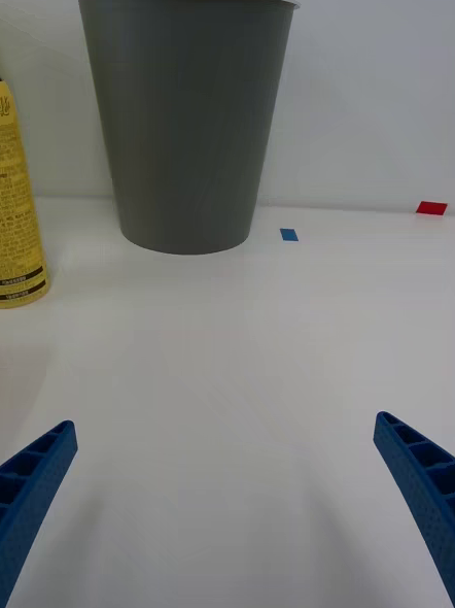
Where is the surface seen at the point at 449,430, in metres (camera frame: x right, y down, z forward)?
(0.140, 0.080, 0.252)

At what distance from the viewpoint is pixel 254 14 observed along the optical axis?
32.6cm

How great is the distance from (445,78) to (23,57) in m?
0.528

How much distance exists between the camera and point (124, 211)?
442 mm

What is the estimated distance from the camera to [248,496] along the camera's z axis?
204 mm

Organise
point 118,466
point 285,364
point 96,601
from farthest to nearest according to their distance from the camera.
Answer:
point 285,364 > point 118,466 > point 96,601

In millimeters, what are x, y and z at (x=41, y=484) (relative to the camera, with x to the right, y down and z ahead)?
(-51, 49, 108)

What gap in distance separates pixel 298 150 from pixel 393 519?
486 mm

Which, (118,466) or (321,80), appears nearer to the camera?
(118,466)

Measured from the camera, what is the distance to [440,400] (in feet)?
0.900

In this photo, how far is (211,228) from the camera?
42.9 centimetres

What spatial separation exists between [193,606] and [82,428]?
0.113 meters

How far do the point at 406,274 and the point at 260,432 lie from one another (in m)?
0.282

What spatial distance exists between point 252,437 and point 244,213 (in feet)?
0.919

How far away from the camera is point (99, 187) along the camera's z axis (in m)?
0.576

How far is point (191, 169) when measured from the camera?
0.388 m

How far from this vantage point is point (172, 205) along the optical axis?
407 millimetres

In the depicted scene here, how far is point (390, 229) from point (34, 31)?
0.503m

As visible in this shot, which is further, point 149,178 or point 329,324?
point 149,178

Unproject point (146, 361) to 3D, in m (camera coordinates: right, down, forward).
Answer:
(-0.057, 0.041, 0.287)

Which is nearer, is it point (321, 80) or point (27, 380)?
point (27, 380)

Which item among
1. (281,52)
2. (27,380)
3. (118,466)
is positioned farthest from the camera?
(281,52)

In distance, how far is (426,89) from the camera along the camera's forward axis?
1.731ft
